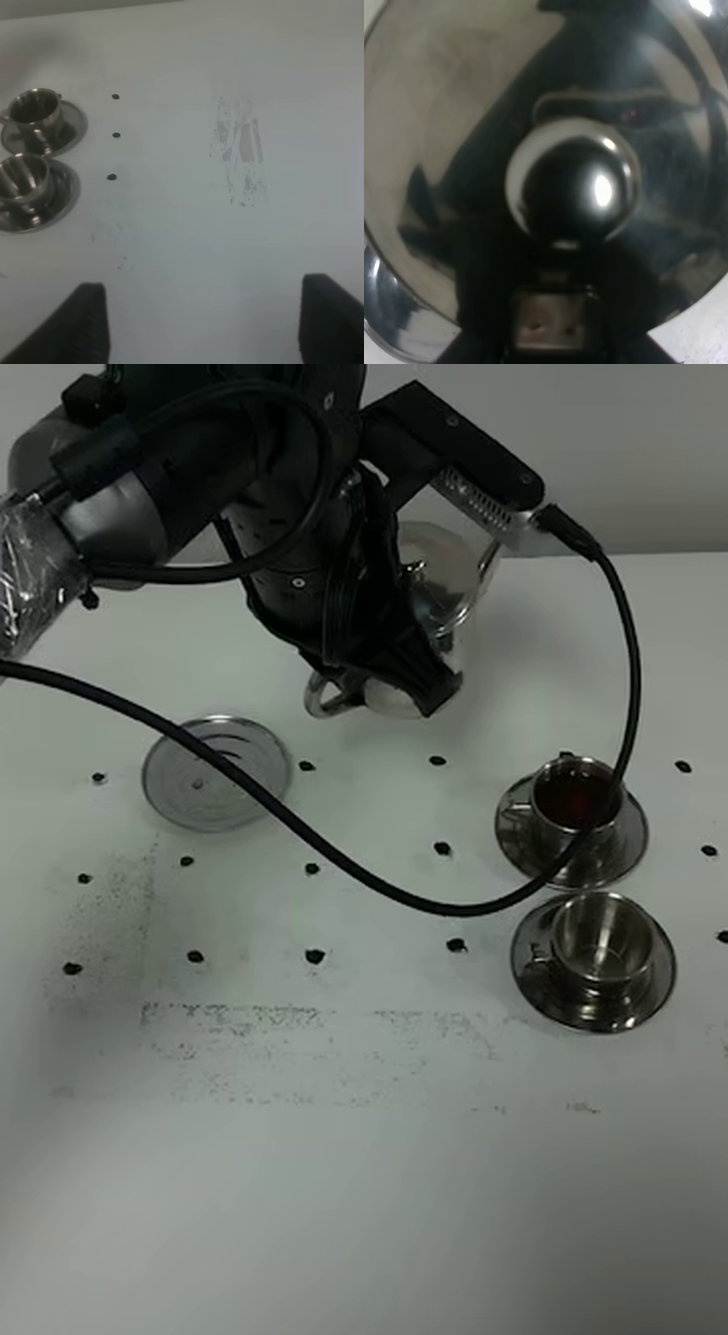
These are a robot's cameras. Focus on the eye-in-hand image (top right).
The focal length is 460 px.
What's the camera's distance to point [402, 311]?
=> Maybe 28.0 cm.
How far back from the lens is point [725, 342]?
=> Somewhere near 26.1 cm.
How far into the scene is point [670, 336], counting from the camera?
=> It's about 26.7 cm away.
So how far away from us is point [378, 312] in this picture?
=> The camera is 28.3 cm from point [378, 312].
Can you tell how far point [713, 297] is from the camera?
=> Close to 26.1 cm.
